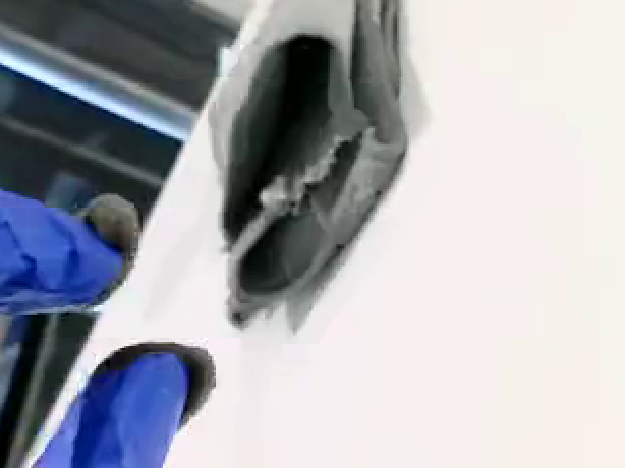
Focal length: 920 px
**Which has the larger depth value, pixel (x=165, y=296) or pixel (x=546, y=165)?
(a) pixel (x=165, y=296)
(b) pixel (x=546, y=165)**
(a)

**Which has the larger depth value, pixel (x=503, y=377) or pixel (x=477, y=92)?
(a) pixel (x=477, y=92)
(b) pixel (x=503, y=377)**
(a)

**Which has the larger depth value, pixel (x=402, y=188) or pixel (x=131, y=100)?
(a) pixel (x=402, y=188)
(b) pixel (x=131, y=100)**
(b)

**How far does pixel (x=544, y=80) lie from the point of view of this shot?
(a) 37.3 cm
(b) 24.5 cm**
(b)

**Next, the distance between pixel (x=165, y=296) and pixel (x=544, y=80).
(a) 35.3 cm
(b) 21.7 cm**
(a)

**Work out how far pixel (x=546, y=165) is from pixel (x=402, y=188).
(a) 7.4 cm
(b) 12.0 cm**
(a)

